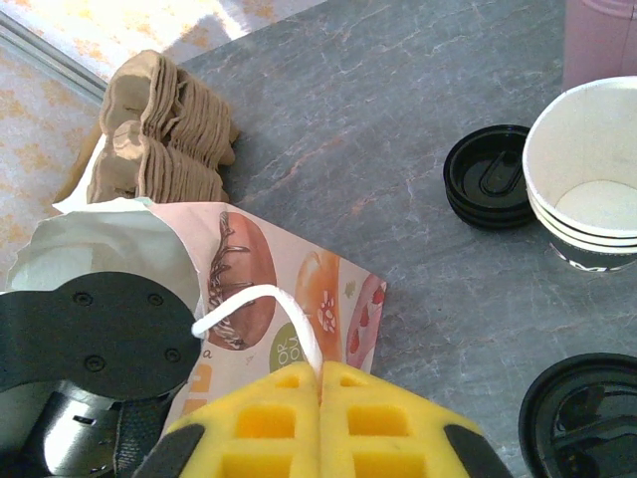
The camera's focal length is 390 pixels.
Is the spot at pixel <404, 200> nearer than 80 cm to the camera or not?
yes
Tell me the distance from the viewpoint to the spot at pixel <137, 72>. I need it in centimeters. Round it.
47 cm
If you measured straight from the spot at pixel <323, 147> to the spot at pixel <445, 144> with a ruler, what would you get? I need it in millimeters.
151 mm
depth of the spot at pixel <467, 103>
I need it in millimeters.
407 mm
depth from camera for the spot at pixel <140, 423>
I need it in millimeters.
133 mm
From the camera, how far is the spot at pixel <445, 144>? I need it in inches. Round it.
16 in
